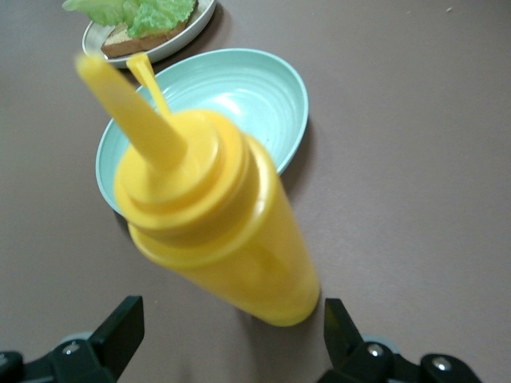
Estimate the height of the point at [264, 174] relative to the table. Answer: Its height is 13.7 cm.
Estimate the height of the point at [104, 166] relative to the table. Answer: It's 2.3 cm up.
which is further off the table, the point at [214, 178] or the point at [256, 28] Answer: It's the point at [214, 178].
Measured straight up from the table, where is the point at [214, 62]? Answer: Its height is 2.1 cm.
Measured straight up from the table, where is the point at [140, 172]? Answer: Its height is 15.4 cm.
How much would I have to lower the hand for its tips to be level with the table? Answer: The tips are 4.5 cm up.
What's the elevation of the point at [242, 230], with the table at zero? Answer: Its height is 13.7 cm.
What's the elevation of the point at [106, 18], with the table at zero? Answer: Its height is 4.1 cm.
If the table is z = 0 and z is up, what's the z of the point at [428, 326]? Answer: It's 0.0 cm up.
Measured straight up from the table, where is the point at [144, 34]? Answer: Its height is 2.6 cm.
